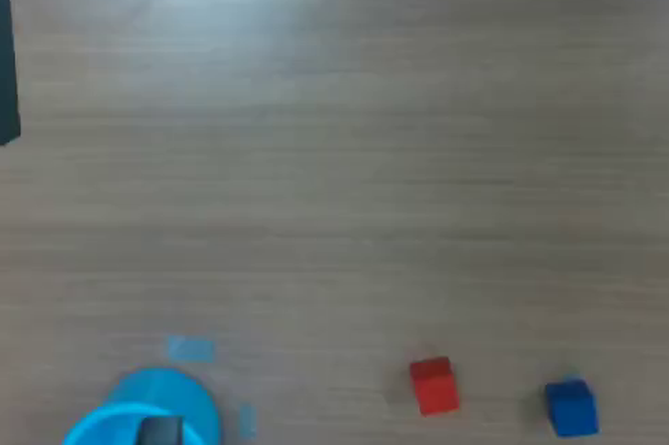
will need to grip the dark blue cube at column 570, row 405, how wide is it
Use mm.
30 mm
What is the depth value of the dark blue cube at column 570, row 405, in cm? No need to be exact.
53 cm
